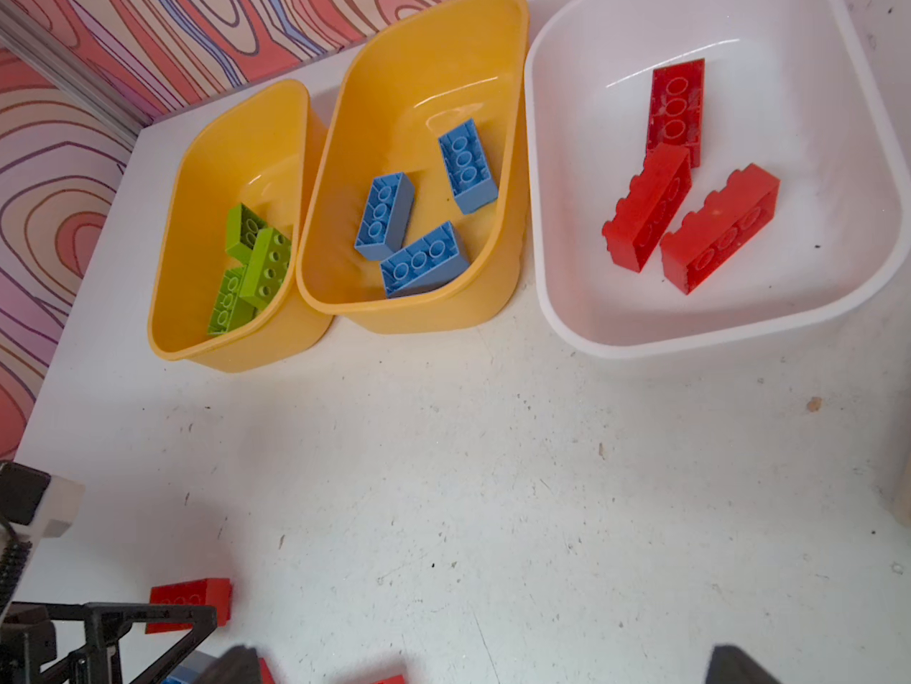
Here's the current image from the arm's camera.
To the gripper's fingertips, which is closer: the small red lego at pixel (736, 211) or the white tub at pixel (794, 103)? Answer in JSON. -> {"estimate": "small red lego"}
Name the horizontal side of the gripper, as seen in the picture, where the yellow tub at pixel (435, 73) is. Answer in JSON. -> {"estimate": "left"}
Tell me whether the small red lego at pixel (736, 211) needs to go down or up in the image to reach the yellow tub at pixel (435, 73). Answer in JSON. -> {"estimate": "up"}
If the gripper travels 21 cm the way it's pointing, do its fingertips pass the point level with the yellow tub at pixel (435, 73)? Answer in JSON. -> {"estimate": false}
